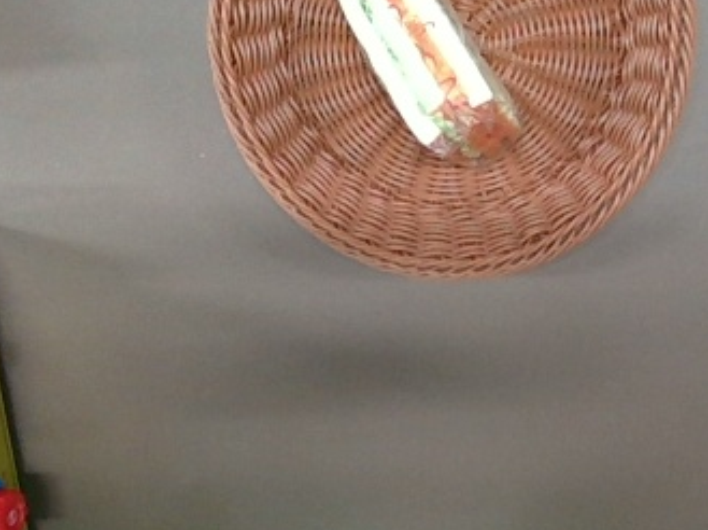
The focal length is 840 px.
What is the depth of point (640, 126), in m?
0.526
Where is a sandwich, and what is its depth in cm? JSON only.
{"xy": [425, 50], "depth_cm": 46.0}
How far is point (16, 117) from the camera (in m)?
0.576
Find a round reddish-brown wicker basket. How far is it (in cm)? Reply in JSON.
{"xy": [569, 149], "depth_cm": 55.9}
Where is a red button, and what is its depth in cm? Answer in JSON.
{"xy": [3, 518], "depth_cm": 62.1}
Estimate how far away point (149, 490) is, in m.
0.677
